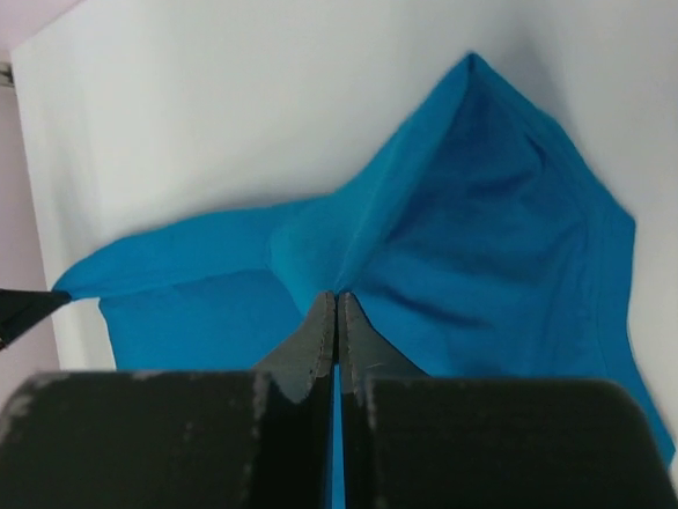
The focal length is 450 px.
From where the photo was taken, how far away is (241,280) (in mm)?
457

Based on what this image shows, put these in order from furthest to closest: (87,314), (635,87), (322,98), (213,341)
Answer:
1. (87,314)
2. (213,341)
3. (322,98)
4. (635,87)

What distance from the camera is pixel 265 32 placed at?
0.41 m

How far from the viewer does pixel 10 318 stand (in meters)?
0.52

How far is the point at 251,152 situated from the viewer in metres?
0.43

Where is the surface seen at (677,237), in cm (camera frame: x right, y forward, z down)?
(19.2, 25.3, -0.9)

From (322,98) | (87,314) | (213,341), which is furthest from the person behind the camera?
(87,314)

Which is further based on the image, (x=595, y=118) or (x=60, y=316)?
(x=60, y=316)

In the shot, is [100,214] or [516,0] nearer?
[516,0]

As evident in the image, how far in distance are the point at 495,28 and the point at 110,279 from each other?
1.665 feet

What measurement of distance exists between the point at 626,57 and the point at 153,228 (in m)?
0.49

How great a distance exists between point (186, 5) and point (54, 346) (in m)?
0.63

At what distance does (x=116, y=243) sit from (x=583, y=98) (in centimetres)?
51.2

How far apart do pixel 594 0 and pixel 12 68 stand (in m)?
0.86

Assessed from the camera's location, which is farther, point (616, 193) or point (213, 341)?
point (213, 341)

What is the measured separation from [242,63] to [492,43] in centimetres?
23.7

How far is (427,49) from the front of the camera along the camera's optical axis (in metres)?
0.32

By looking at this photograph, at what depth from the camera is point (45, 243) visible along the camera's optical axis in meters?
0.72

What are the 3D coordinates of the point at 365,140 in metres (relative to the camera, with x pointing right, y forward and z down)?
(0.021, 0.361, -0.091)

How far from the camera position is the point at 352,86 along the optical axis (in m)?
0.36

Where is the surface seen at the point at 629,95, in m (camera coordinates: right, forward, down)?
(0.168, 0.258, -0.092)

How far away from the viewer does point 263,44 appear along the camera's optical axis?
1.344 feet

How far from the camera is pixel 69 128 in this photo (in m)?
0.63
